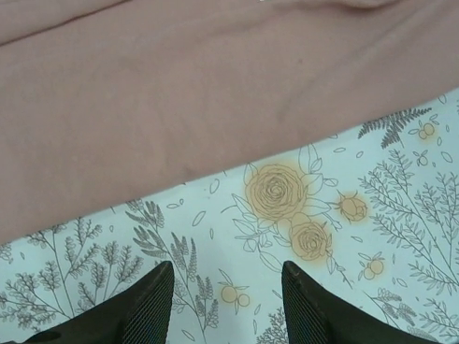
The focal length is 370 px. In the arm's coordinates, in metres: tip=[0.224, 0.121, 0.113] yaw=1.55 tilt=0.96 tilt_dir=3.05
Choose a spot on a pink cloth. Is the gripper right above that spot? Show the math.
Pink cloth: at (151, 93)
Going straight down, the gripper lands at: (214, 263)
Gap right in the picture: about -0.043 m
Gap up in the picture: about 0.115 m
Picture right, in the arm's axes = (cos(yaw), sin(yaw)) = (cos(1.55), sin(1.55)) = (0.021, 1.000)
Picture up, in the arm's axes = (-sin(yaw), cos(yaw)) = (-1.000, 0.021)
Move = gap right * picture right + gap up * picture up = -0.043 * (0.021, 1.000) + 0.115 * (-1.000, 0.021) = (-0.116, -0.041) m
Goal = tip + move = (0.224, 0.121) + (-0.116, -0.041) = (0.108, 0.080) m
Distance to move = sqrt((-0.116)^2 + (-0.041)^2) = 0.123 m
Lined up (within 0.02 m)? 0.123 >= 0.02, so no
